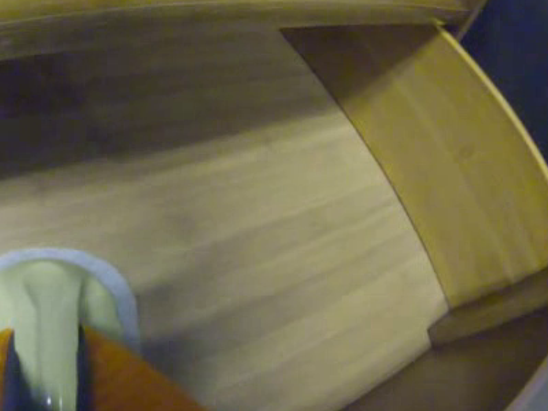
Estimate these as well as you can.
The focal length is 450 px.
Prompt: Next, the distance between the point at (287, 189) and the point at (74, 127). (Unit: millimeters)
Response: 126 mm.

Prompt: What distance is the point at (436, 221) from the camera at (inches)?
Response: 11.4 in.

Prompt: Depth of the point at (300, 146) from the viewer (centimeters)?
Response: 28.4 cm.

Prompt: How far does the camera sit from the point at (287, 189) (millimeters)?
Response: 263 mm.

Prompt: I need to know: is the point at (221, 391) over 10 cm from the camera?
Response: Yep.

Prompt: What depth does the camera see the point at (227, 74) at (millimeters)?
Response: 288 mm.

